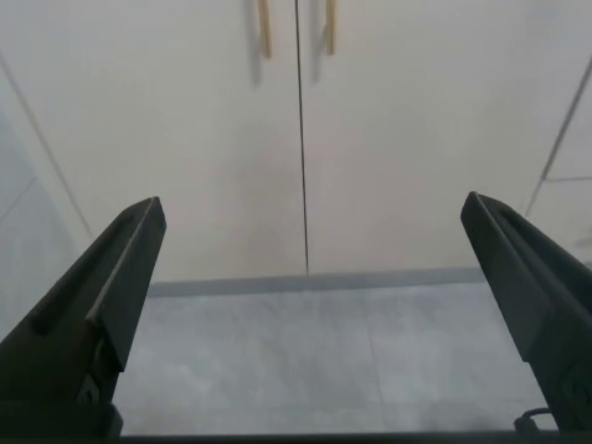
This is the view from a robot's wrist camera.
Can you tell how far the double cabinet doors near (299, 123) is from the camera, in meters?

Roughly 0.558 meters

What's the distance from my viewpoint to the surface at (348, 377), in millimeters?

Roughly 714 millimeters

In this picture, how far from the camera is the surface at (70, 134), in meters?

Roughly 0.548 meters

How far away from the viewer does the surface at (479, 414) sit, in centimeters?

Roughly 65.9 centimeters

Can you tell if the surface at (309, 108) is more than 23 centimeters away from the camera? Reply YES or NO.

YES

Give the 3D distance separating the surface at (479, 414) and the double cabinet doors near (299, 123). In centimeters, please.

Roughly 54.8 centimeters

